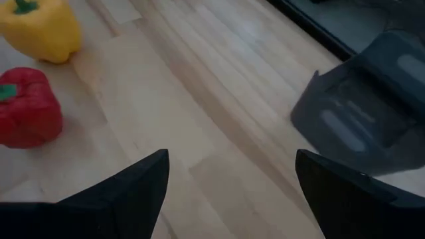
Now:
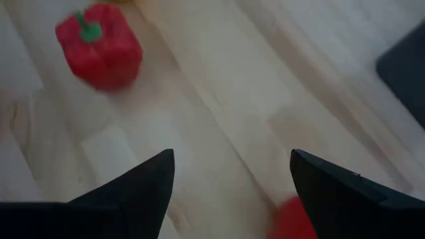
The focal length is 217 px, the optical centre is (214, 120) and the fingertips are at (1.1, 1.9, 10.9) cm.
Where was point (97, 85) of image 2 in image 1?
[10, 144]
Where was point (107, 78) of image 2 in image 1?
[20, 136]
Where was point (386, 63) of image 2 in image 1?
[297, 113]
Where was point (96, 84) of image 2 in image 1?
[8, 142]
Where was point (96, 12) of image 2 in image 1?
[15, 75]
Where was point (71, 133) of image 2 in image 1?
out of view
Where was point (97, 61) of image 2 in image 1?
[6, 119]
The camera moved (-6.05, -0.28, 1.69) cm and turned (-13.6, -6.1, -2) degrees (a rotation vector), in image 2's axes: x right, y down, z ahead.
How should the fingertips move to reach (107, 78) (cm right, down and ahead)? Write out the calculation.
Match in image 1: (20, 136)
Lens distortion: small
Corrected for the turn = (20, 136) rotated by (13.6, 6.1, 2) degrees = (56, 79)
Disparity in x = 56 − 107 = -51 px
Pixels from centre = 56 − 214 = -158 px
Depth = (focal length × move right − pixels from centre × move ahead) ÷ disparity = (217 × (-6.05) − (-158) × 1.69) ÷ (-51) = (-1312.85 − (-267.02)) ÷ (-51) = -1045.83 ÷ (-51) = 20.5 cm
Right of the camera = (x − centre x) × depth ÷ focal length = (107 − 214) × 20.5 ÷ 217 = -10.1 cm
Down from the camera = (y − centre y) × depth ÷ focal length = (78 − 120) × 20.5 ÷ 217 = -4.0 cm
From the fingertips = (right, down, depth) − fingertips = (-10.1, -4.0, 20.5) − (1.1, 1.9, 10.9) = (-11.2, -5.9, 9.6) cm
Between the fingers? no
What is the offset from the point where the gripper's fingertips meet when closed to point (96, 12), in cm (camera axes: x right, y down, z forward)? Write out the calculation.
Match in image 1: (15, 75)
Lens distortion: small
Corrected for the turn = (15, 75) rotated by (13.6, 6.1, 2) degrees = (43, 17)
Disparity in x = 43 − 96 = -53 px
Pixels from centre = 43 − 214 = -171 px
Depth = (focal length × move right − pixels from centre × move ahead) ÷ disparity = (217 × (-6.05) − (-171) × 1.69) ÷ (-53) = (-1312.85 − (-288.99)) ÷ (-53) = -1023.86 ÷ (-53) = 19.3 cm
Right of the camera ≈ -10.6 cm
Down from the camera ≈ -9.8 cm
From the fingertips = (right, down, depth) − fingertips = (-10.6, -9.8, 19.3) − (1.1, 1.9, 10.9) = (-11.7, -11.7, 8.4) cm
Between the fingers? no
